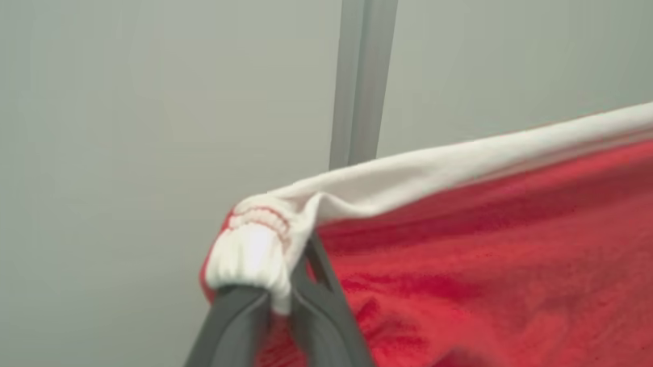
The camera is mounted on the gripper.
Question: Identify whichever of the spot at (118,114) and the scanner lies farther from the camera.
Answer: not in view

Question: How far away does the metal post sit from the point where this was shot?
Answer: approximately 44.6cm

